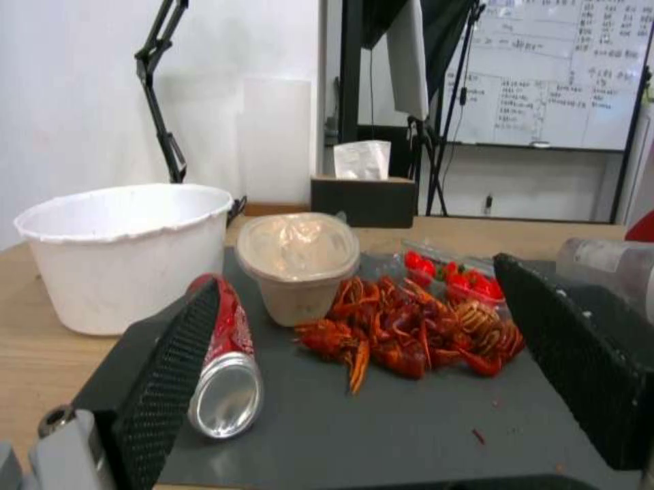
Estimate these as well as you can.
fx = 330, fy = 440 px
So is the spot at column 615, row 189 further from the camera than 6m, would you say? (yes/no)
No.
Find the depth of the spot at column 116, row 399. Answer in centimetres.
6.8
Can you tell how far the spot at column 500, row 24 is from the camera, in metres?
2.289
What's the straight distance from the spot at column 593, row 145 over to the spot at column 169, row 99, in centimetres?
297.8
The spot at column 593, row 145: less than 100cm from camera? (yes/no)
No.
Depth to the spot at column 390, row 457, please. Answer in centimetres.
24.2
